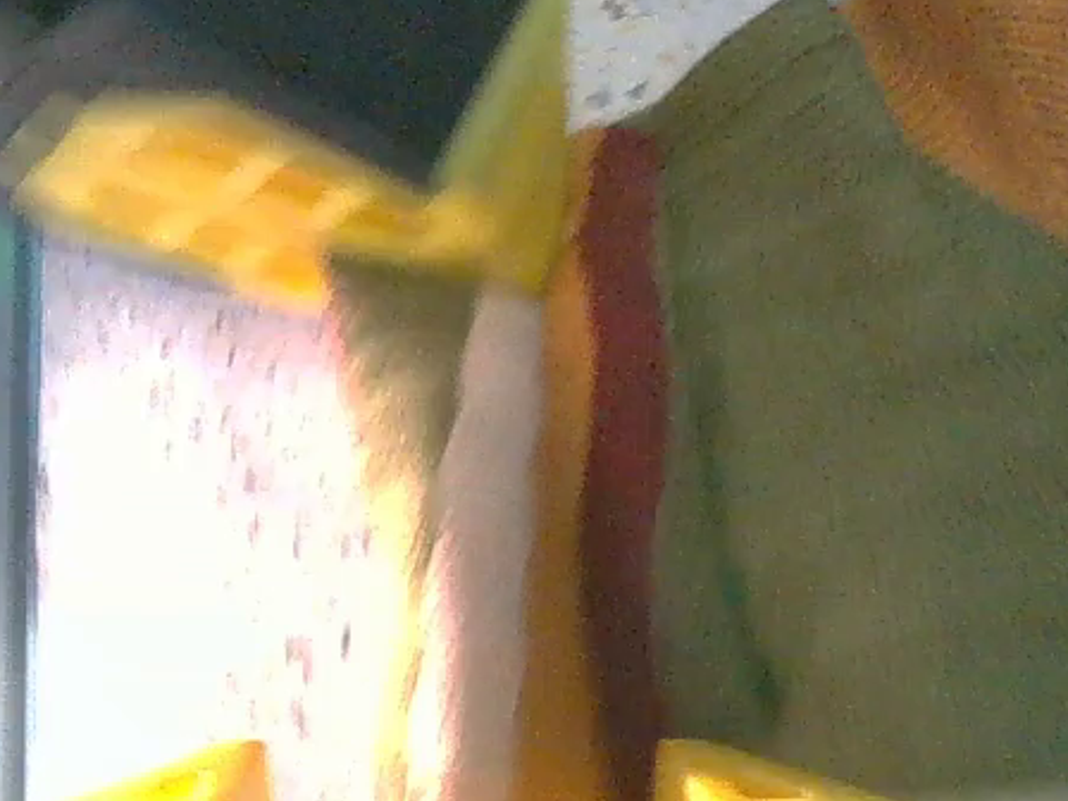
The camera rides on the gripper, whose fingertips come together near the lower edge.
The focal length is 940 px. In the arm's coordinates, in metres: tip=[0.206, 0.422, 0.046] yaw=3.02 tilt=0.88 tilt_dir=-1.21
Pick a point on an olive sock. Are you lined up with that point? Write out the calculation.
Olive sock: at (876, 411)
Going straight down, the gripper lands at: (588, 774)
Error right in the image: about 0.039 m
Error up in the image: about 0.040 m
Image right, in the arm's axes = (cos(yaw), sin(yaw)) = (cos(3.02), sin(3.02)) = (-0.993, 0.121)
Image up, in the arm's axes = (-sin(yaw), cos(yaw)) = (-0.121, -0.993)
Move = error right * image right + error up * image up = 0.039 * (-0.993, 0.121) + 0.040 * (-0.121, -0.993) = (-0.044, -0.035) m
Target = tip + move = (0.206, 0.422) + (-0.044, -0.035) = (0.162, 0.387) m
Distance to move = sqrt((-0.044)^2 + (-0.035)^2) = 0.056 m
Lined up (within 0.02 m)? 0.056 >= 0.02, so no
